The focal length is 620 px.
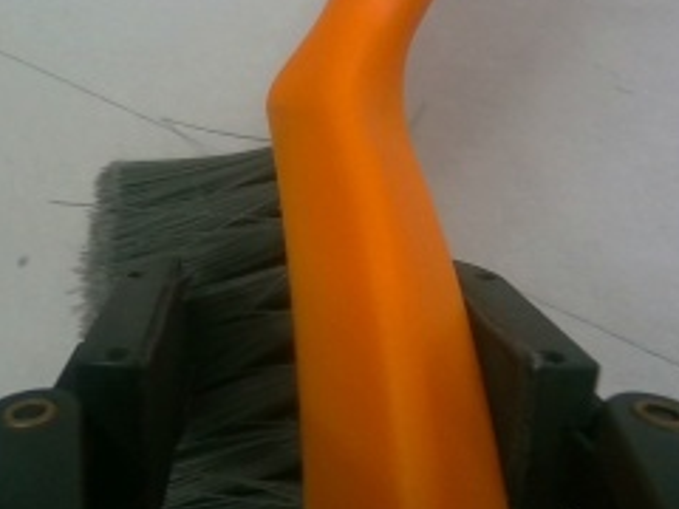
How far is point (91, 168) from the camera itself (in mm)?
151

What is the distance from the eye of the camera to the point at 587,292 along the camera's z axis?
0.393 ft

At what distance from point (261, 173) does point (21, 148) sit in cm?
7.9

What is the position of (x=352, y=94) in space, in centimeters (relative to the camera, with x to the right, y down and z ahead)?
(0.2, -2.5, 9.9)

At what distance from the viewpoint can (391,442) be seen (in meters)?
0.07

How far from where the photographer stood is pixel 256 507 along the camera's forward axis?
0.09m

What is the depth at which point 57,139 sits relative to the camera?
0.515 feet

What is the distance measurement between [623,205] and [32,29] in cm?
16.5

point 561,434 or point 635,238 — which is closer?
point 561,434

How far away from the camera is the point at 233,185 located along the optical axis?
0.418 feet

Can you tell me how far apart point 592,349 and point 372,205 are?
0.05 m

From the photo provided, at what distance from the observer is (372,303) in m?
0.08

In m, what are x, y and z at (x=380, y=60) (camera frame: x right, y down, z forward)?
(0.006, -0.032, 0.105)

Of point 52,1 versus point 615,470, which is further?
point 52,1

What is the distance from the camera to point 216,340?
10.2 centimetres

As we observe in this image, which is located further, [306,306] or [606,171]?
[606,171]

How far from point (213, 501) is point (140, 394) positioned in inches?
1.31

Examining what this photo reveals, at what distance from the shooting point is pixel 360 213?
8.9 cm

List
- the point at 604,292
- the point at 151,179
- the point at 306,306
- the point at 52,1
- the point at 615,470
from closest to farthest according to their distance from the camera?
the point at 615,470, the point at 306,306, the point at 604,292, the point at 151,179, the point at 52,1

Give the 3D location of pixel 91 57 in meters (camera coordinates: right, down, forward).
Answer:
(-0.070, -0.056, 0.166)

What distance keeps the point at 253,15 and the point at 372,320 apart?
111 mm

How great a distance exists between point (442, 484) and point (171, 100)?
0.12 metres

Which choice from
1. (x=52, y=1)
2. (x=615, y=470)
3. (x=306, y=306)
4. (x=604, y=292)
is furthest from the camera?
(x=52, y=1)
